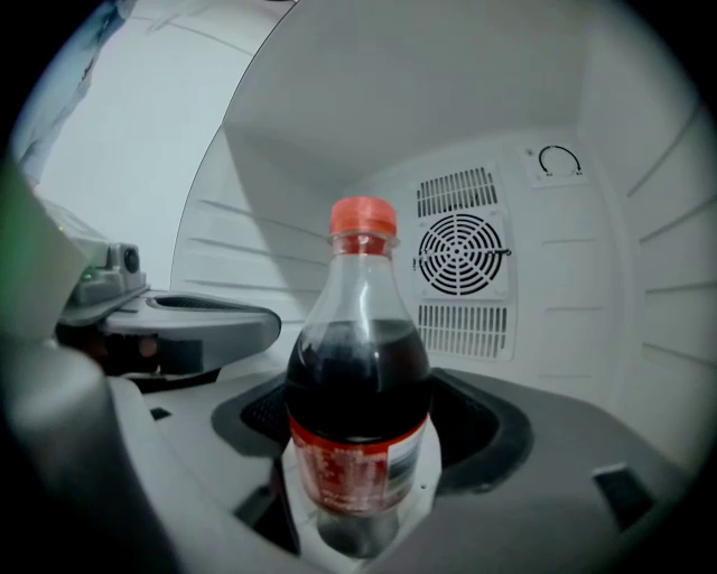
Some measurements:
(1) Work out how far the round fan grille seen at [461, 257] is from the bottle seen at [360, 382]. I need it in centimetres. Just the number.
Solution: 14.0
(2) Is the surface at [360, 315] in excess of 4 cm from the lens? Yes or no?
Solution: Yes.
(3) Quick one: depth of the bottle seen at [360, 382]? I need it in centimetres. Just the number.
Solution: 7.2
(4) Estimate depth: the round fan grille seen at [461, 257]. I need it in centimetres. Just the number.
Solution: 14.5
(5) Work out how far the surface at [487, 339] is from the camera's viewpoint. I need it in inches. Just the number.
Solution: 5.2
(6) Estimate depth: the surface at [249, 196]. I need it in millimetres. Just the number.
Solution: 157
